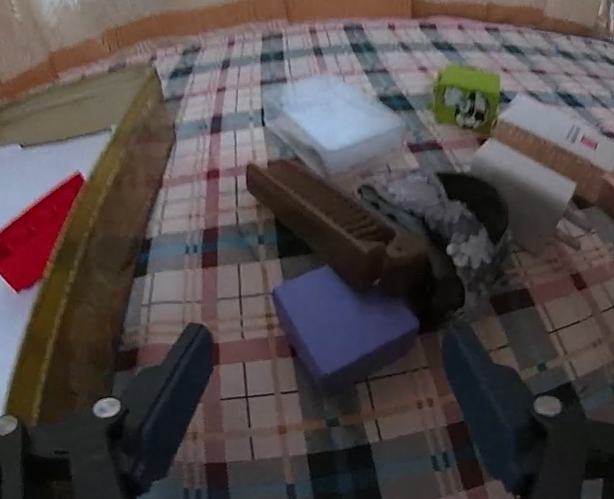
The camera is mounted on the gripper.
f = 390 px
Of the surface at column 229, row 353 and the surface at column 45, row 202, the camera is farther from the surface at column 45, row 202.
Taking the surface at column 63, row 396 as the reference, the surface at column 258, row 129 is farther away by 5.4 inches.
The estimated depth of the surface at column 87, row 377 from the camera is 4.5 inches.
The surface at column 87, row 377 and the surface at column 115, row 272 sit about 1.9 inches from each other.
Of the surface at column 189, row 187 and the surface at column 115, row 272, the one with the larger depth is the surface at column 189, row 187.
The surface at column 189, row 187 and the surface at column 258, row 129 sit about 2.5 inches from each other.
The distance from the surface at column 63, row 396 to the surface at column 45, row 202 is 4.4 inches.
